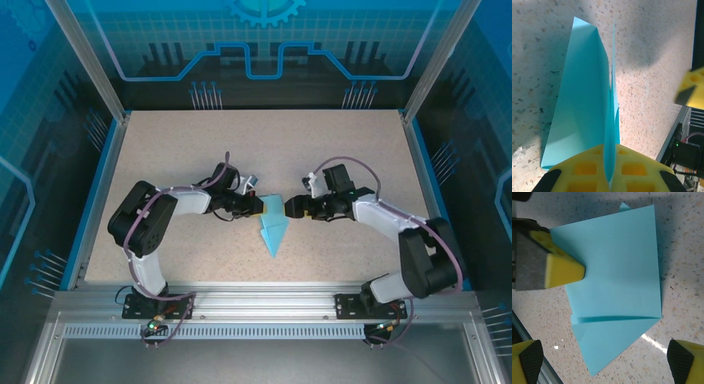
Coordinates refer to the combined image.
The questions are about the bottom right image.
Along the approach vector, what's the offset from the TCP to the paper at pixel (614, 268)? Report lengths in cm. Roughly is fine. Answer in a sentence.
The approach-axis offset between the TCP and the paper at pixel (614, 268) is 8 centimeters.
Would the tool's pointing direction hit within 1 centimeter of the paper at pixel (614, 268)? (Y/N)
N
